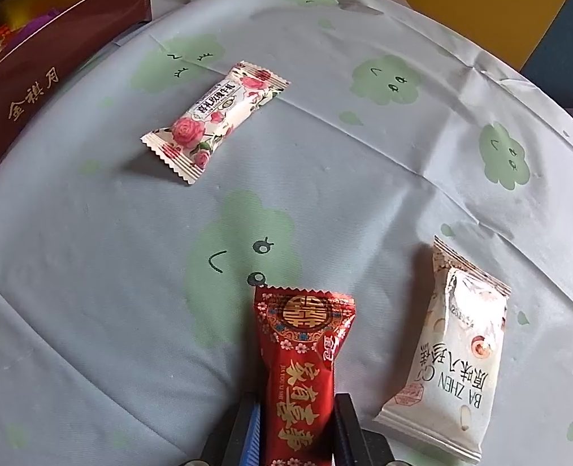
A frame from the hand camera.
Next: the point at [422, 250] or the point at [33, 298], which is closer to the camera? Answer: The point at [33, 298]
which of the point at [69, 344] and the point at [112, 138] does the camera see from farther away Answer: The point at [112, 138]
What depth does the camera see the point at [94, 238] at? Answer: 5.4 inches
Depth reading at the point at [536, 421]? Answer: 4.6 inches
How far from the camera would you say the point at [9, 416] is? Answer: 3.7 inches
